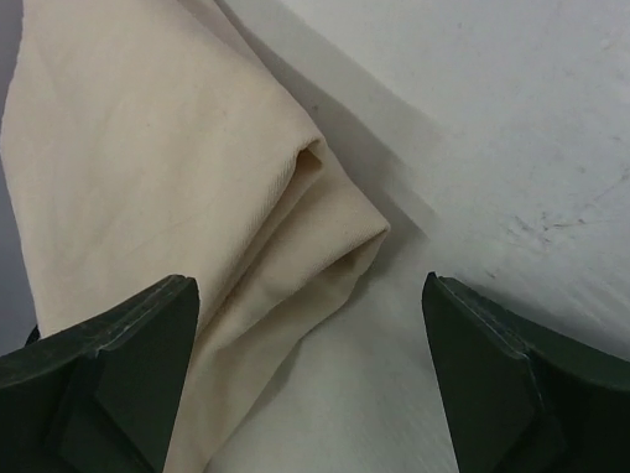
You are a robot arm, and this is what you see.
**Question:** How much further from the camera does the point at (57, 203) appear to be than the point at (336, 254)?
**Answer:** 4.4 in

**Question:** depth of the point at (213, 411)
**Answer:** 8.8 in

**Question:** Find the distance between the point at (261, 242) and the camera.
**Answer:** 6.5 in

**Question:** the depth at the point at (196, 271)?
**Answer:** 7.0 in

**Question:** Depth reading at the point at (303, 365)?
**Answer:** 8.2 in

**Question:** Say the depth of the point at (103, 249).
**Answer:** 9.2 in

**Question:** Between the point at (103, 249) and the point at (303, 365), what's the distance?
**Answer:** 4.4 in

